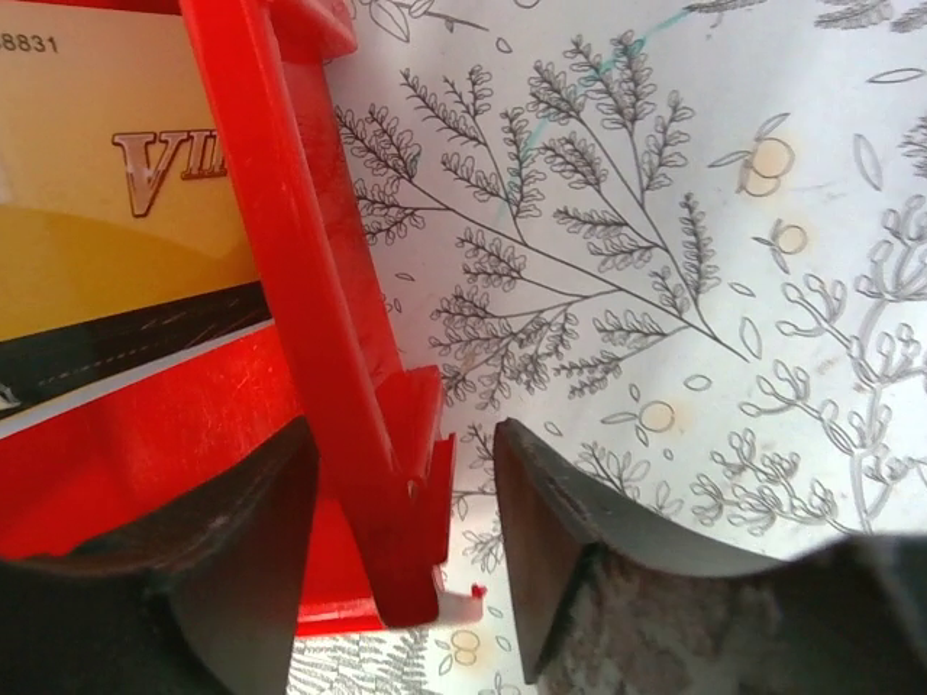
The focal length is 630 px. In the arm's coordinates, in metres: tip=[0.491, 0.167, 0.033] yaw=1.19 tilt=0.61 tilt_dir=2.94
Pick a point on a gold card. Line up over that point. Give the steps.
Gold card: pixel (47, 152)
Going straight down, the gripper lands at: (405, 431)
Gap right in the picture ~ -0.058 m
Gap up in the picture ~ 0.063 m
Picture right, in the arm's axes = (cos(yaw), sin(yaw)) = (cos(1.19), sin(1.19)) = (0.372, 0.928)
Picture up, in the arm's axes = (-sin(yaw), cos(yaw)) = (-0.928, 0.372)
Move = gap right * picture right + gap up * picture up = -0.058 * (0.372, 0.928) + 0.063 * (-0.928, 0.372) = (-0.080, -0.030) m
New position = tip + move = (0.491, 0.167) + (-0.080, -0.030) = (0.411, 0.137) m
Distance to move = sqrt((-0.080)**2 + (-0.030)**2) = 0.085 m
Already lined up (within 0.02 m)? 0.085 >= 0.02, so no
